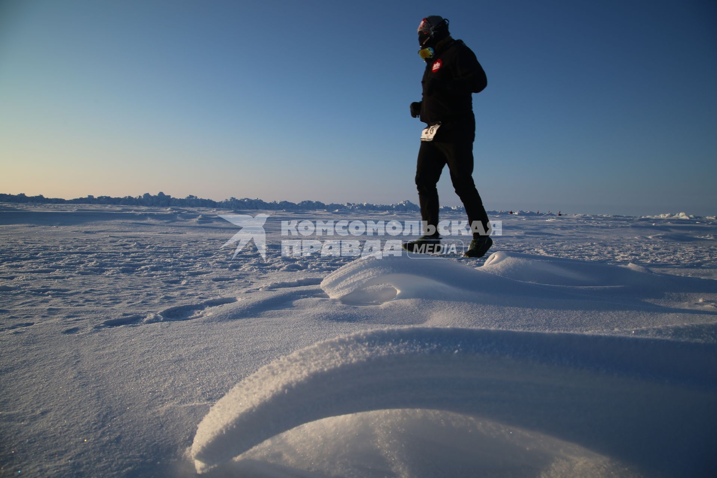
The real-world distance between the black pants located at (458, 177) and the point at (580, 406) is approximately 2.13 meters.
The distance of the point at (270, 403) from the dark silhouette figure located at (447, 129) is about 2.42 meters.
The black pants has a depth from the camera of 2.99 meters.
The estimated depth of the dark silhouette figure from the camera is 2.96 meters.
